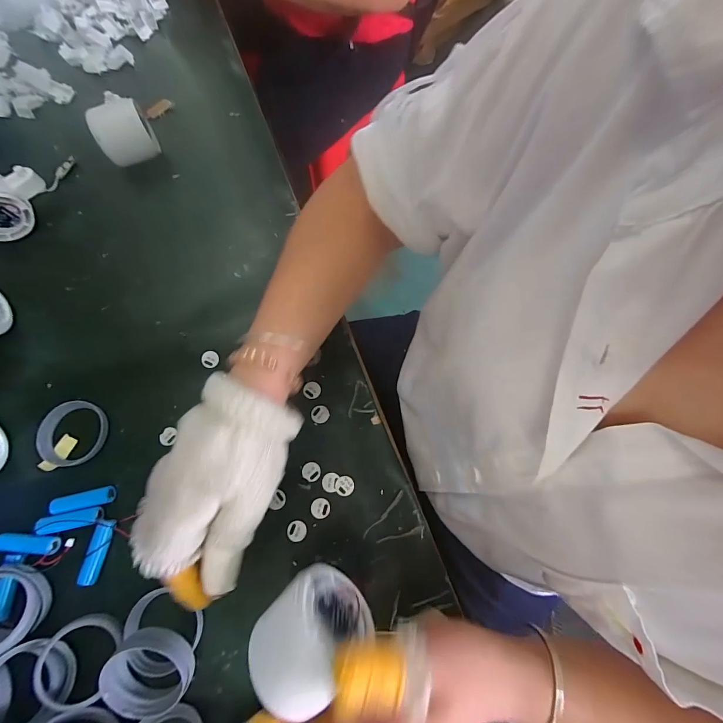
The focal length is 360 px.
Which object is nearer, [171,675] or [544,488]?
[544,488]

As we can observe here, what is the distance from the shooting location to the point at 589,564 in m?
0.180

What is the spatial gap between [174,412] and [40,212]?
296mm

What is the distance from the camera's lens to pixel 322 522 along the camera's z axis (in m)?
0.314

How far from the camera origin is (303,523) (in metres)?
0.314

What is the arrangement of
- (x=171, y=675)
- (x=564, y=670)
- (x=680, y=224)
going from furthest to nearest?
(x=171, y=675), (x=564, y=670), (x=680, y=224)

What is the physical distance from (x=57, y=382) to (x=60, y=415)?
0.122ft

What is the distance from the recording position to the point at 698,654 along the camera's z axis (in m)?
0.163

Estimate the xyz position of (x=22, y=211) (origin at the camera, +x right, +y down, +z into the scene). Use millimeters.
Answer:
(-368, -163, 386)

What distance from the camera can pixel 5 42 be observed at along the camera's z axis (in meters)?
0.485

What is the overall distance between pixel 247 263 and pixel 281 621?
12.86 inches

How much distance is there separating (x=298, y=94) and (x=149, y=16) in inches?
9.34

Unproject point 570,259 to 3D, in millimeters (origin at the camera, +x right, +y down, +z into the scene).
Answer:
(98, -48, 168)

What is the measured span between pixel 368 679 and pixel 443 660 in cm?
4.3

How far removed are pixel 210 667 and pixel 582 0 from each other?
0.467 m

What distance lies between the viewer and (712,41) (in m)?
0.112

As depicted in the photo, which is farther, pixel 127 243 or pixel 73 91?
pixel 73 91

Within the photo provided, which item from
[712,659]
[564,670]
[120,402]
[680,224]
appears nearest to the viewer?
[680,224]

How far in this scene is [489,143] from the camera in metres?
0.194

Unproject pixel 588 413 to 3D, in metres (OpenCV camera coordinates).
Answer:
(0.110, 0.025, 0.172)

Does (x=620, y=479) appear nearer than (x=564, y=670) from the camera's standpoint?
Yes

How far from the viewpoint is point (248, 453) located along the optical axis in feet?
0.723

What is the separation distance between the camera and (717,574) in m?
0.145
